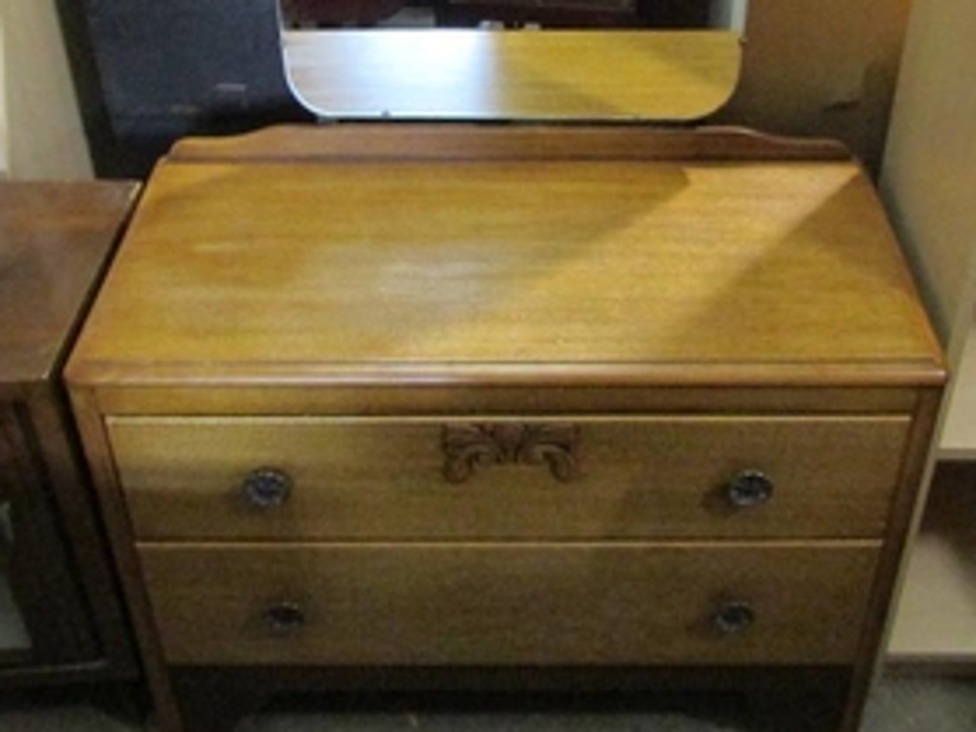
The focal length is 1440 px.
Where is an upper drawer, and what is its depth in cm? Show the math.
Position in the image: (508, 481)
Edges: (124, 481), (893, 474)
Size in the image = sqrt((893 - 124)^2 + (481 - 474)^2) = 769 px
Physical size ≈ 73.3 cm
Distance = focal length * physical size / size in the image = 1440 * 73.3 / 769 = 137.3 cm
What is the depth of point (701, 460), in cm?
136.1
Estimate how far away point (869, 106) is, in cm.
166.0
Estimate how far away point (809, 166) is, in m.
1.559
